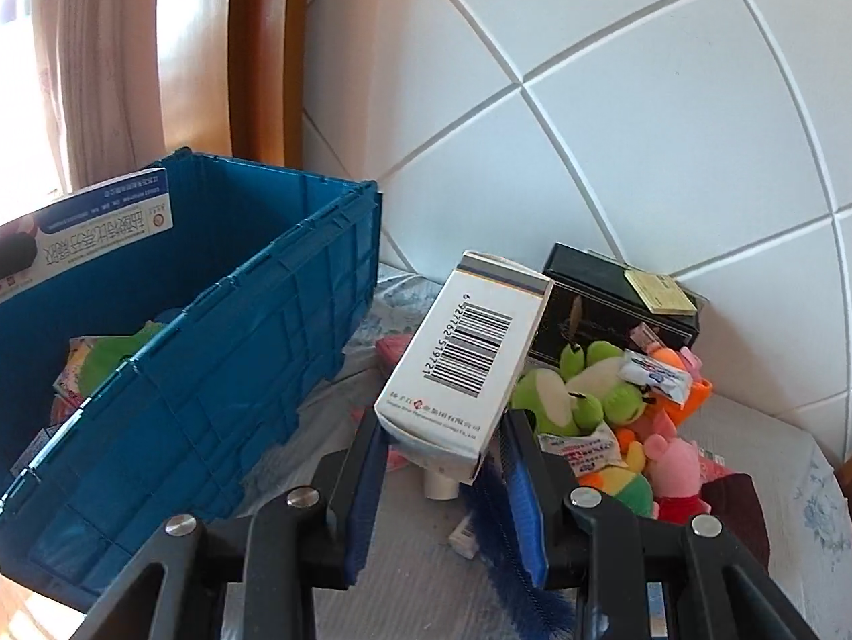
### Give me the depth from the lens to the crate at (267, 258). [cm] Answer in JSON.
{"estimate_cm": 36.6}

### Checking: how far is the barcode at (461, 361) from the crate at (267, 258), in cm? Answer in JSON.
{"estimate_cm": 31.5}

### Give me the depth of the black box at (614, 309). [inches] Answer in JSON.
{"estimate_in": 24.4}

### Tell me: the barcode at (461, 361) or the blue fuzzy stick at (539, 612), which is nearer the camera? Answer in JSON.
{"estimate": "barcode"}

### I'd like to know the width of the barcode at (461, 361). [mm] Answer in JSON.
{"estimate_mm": 15}

